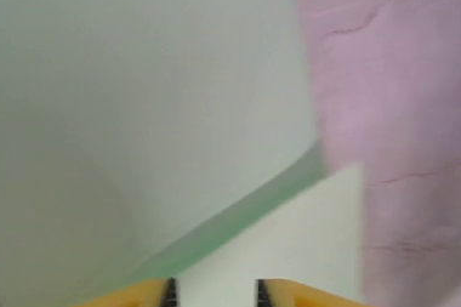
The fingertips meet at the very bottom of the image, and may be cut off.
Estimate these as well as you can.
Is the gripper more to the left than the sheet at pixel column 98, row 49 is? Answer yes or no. no
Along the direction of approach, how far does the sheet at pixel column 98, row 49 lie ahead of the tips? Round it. 3 centimeters
